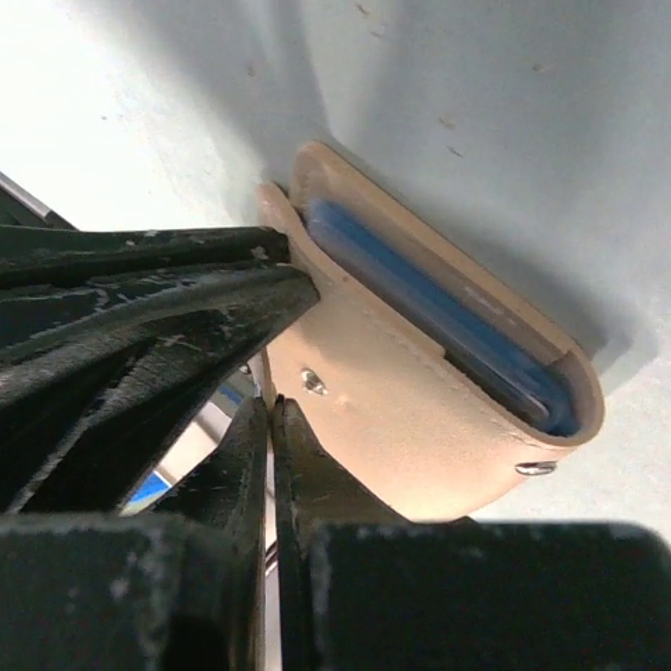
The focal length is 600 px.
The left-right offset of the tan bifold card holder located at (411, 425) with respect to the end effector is 2.9 cm right.
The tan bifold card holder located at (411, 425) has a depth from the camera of 12.6 cm.
